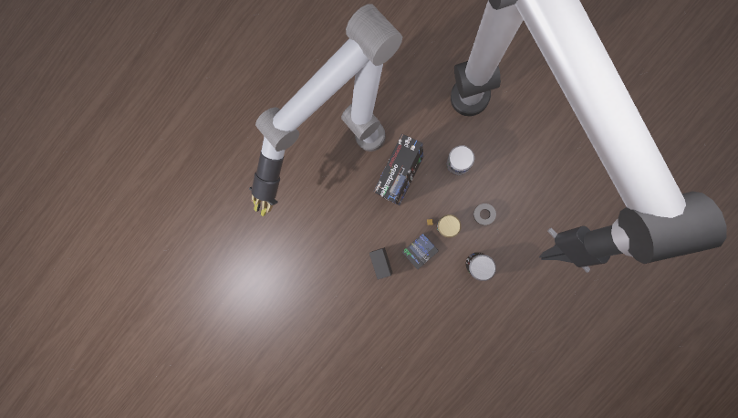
Operator: From the camera's point of view, is the can at column 460, row 160 more than 800 mm away? Return a boolean.
Robot: true
Operator: What is the depth value of the spot at pixel column 479, row 211?
Robot: ~1159 mm
Operator: Depth of the box at column 420, row 251 from the viewer?
Robot: ~1174 mm
Operator: Need to know if the spot at pixel column 709, row 151 is further from the camera than the spot at pixel column 566, row 82. Return a boolean.
Robot: true
Operator: Find the distance between the spot at pixel column 380, row 134 and the camera.
Robot: ~1200 mm
Operator: What's the straight distance from the spot at pixel column 709, row 151 over to the can at column 460, row 160?
Robot: ~714 mm
